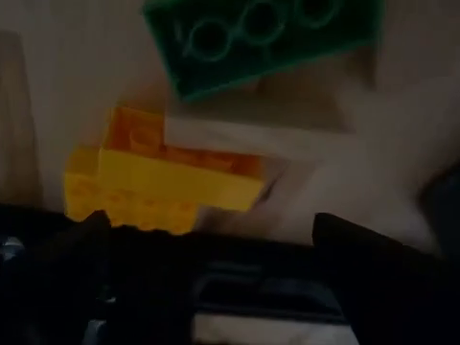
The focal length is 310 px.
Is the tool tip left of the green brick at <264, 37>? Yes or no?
Yes.
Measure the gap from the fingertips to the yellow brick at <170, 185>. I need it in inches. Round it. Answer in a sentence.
From the end effector fingertips to the yellow brick at <170, 185> it is 1 inch.
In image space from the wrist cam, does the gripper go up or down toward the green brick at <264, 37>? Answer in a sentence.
For pointing at the green brick at <264, 37>, the required shift in the wrist image is up.
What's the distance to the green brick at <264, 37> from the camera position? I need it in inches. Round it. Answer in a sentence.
The image puts the green brick at <264, 37> at a depth of 4 inches.
